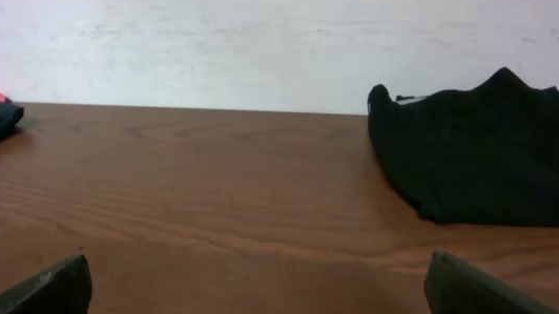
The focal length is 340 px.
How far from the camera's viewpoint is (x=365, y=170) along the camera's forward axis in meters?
0.459

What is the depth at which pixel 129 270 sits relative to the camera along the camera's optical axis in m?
0.309

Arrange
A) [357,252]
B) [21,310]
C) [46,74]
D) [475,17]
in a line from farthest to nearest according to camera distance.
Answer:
[46,74] > [475,17] > [357,252] > [21,310]

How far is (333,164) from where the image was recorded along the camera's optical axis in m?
0.475

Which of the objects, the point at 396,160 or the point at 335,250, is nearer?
the point at 335,250

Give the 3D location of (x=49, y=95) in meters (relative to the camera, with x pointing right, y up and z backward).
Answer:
(-0.479, 0.130, -0.674)

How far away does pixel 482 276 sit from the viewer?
8.0cm

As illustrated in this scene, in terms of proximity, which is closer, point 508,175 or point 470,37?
point 508,175

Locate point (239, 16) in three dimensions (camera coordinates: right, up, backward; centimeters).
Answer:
(-6.7, 23.2, -55.6)

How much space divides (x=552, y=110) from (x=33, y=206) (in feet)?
2.193

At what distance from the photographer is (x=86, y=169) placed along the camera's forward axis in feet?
1.506

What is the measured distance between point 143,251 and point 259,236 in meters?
0.117

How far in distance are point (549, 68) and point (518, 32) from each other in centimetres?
7.7

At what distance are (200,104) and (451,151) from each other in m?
0.429

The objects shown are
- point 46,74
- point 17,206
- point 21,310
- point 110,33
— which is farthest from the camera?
point 46,74

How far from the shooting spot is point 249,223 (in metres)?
0.368

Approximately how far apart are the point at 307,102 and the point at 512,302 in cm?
56.0

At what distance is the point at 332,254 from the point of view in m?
0.331

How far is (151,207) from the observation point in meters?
0.389

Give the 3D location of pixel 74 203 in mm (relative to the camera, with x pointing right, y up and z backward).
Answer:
(-250, -56, -395)

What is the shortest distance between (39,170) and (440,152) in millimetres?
538

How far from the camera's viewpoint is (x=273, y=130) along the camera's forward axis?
56.3 cm

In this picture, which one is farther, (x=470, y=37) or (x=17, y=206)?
(x=470, y=37)
